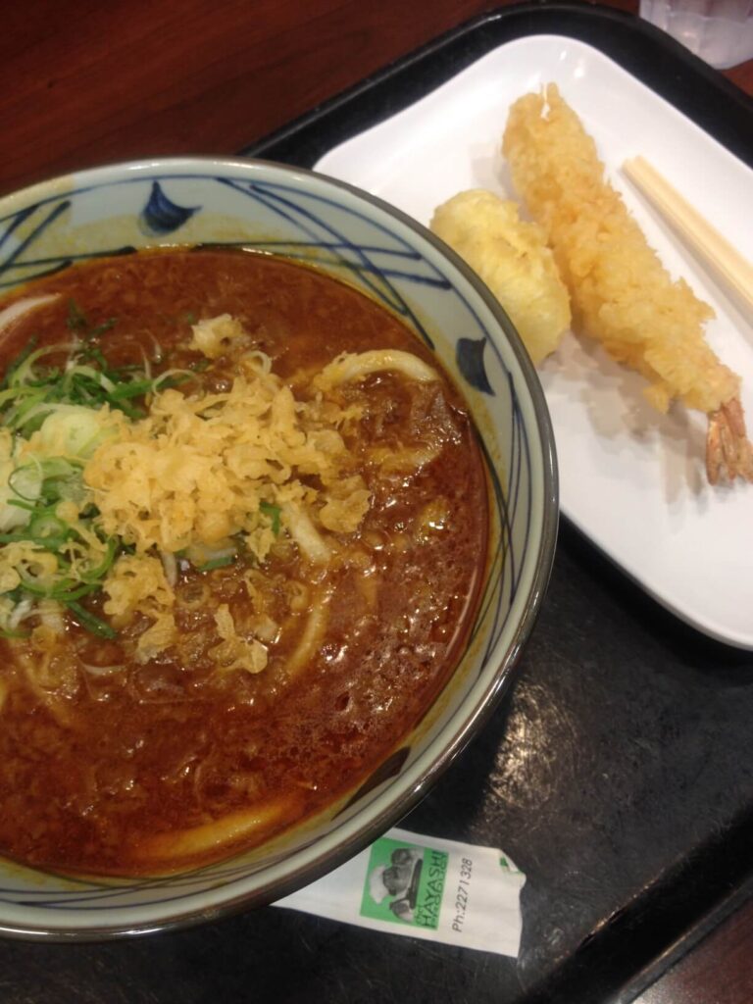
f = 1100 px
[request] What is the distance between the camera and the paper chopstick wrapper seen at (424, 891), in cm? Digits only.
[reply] 42.7
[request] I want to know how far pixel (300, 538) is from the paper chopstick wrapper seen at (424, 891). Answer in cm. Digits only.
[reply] 14.6
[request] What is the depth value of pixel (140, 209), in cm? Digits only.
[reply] 47.2
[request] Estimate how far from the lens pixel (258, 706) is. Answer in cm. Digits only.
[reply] 41.8
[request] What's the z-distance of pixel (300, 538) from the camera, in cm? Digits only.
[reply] 43.6
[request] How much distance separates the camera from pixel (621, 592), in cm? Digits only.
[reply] 48.8
